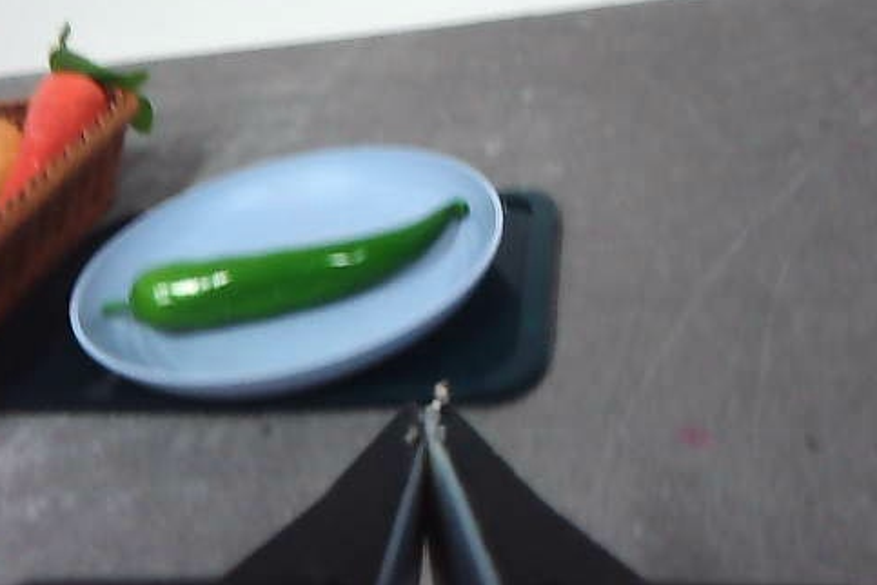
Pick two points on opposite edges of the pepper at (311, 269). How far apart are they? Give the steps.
True size ≈ 15.2 cm
Edge pixels: (112, 314), (433, 242)
Apparent size = √((433 - 112)² + (314 - 242)²) = 329 px
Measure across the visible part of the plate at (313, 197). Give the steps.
True size ≈ 19.1 cm
Edge pixels: (81, 343), (499, 203)
Apparent size = √((499 - 81)² + (343 - 203)²) = 441 px
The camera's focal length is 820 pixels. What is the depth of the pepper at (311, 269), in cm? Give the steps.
Distance = focal length · true size / apparent size = 820 · 15.2 / 329 = 37.9 cm
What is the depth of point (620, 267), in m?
0.376
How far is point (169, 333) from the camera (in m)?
0.373
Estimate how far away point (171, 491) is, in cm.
30.3
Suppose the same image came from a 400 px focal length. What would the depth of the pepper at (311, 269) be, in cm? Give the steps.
Distance = focal length · true size / apparent size = 400 · 15.2 / 329 = 18.5 cm
